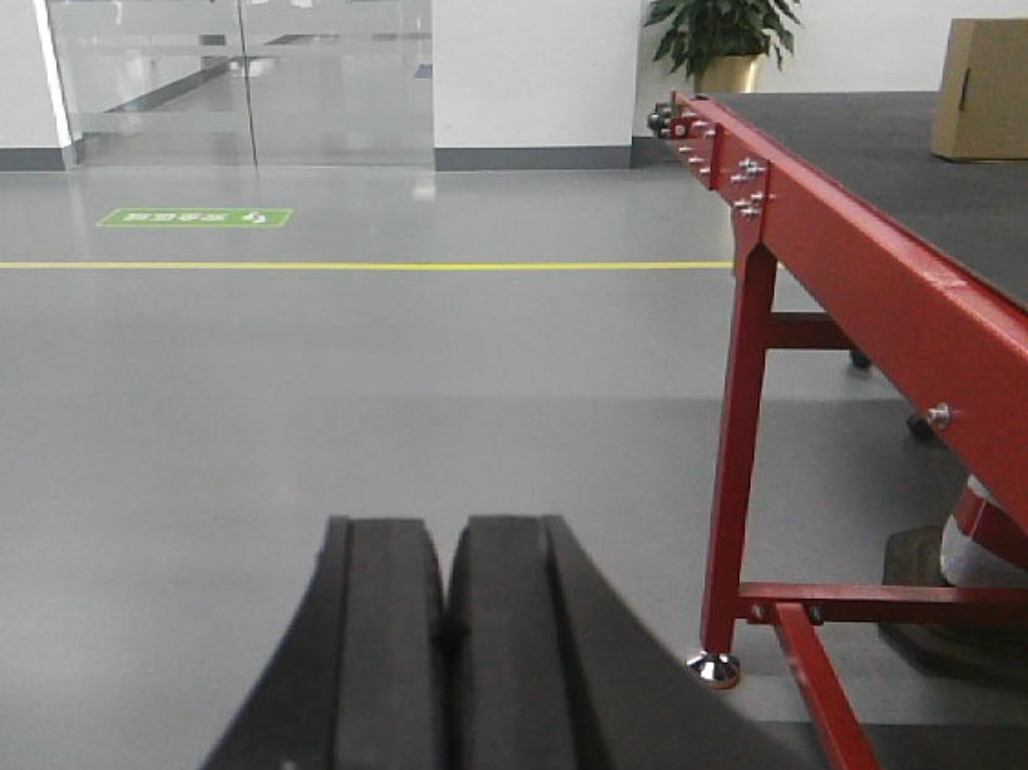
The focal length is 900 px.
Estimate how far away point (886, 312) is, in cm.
76.5
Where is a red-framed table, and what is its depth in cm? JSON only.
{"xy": [846, 241], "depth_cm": 85.9}
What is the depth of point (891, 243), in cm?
77.9
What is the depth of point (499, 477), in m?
1.818
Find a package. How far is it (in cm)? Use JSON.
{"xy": [983, 84], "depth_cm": 104.0}
